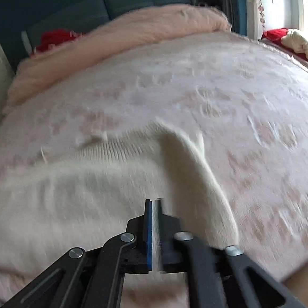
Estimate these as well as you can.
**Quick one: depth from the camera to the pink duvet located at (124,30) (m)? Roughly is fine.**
0.78

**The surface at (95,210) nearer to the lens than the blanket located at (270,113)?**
yep

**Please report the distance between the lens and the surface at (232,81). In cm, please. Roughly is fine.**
37

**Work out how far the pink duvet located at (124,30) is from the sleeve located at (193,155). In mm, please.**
982

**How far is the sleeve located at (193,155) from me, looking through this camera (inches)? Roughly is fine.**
7

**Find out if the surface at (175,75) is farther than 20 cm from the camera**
yep

